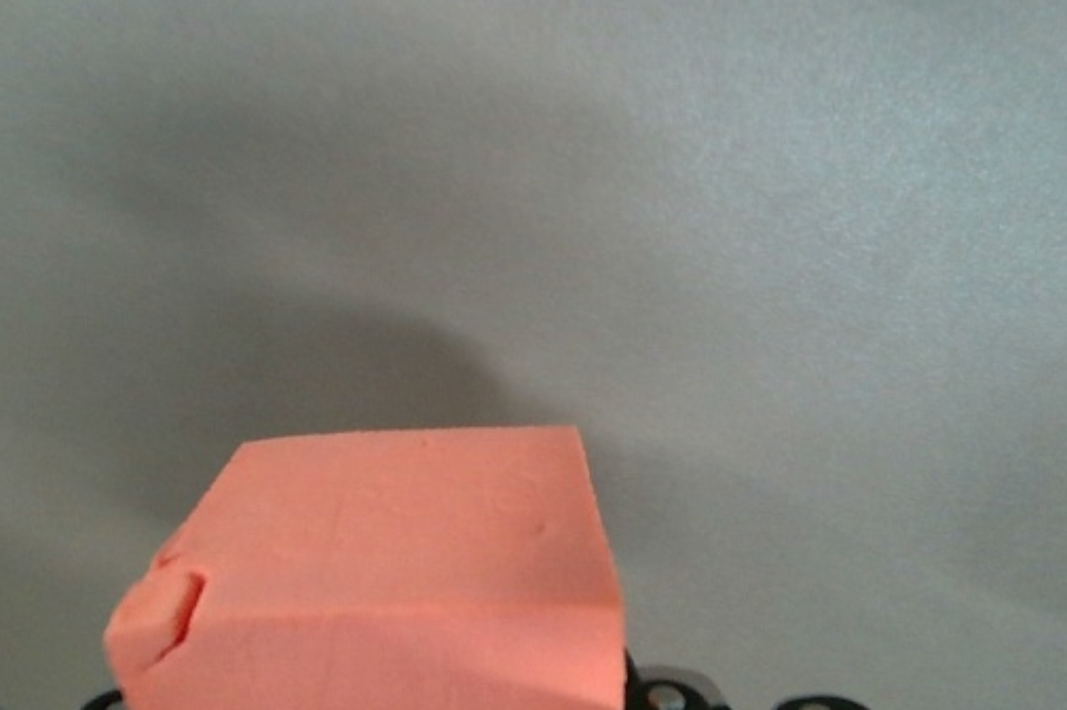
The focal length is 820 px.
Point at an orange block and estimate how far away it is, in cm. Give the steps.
Position in the image: (375, 628)
Opposite edges: (106, 634), (621, 620)
Apparent size = sqrt((621 - 106)**2 + (634 - 620)**2) = 515 px
Physical size ~ 6.1 cm
Depth = focal length * physical size / apparent size = 820 * 6.1 / 515 = 9.7 cm
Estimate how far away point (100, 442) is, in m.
0.22
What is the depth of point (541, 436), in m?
0.14
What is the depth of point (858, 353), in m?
0.19
